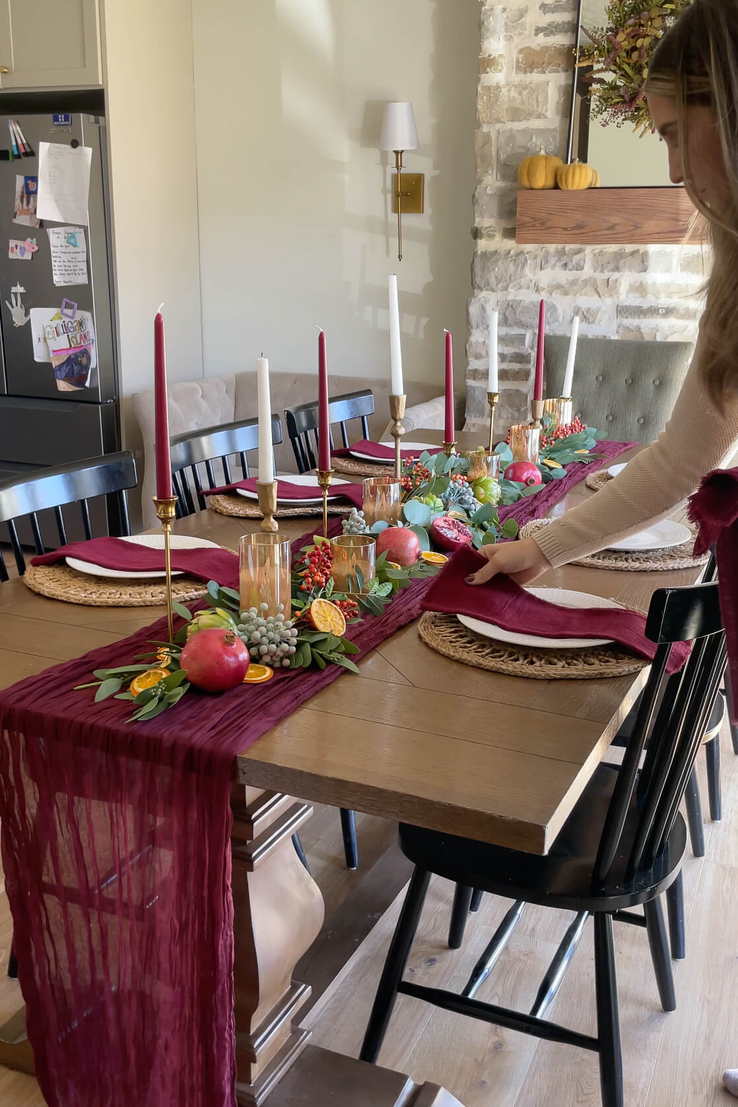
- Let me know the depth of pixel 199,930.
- Its depth is about 208.8 centimetres.
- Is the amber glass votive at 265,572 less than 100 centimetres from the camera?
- no
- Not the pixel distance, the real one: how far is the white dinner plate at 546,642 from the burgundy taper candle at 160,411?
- ~69.1 centimetres
